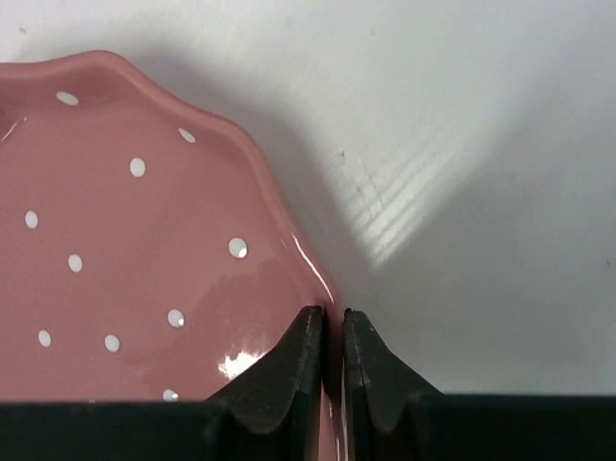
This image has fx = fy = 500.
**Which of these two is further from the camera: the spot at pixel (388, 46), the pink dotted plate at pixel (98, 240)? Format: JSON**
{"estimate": "pink dotted plate at pixel (98, 240)"}

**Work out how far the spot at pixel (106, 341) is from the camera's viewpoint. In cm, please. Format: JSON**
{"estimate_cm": 18.2}

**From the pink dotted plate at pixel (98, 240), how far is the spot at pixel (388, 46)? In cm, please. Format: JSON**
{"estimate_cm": 11.5}

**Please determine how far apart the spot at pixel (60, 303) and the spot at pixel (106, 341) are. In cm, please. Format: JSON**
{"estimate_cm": 2.3}

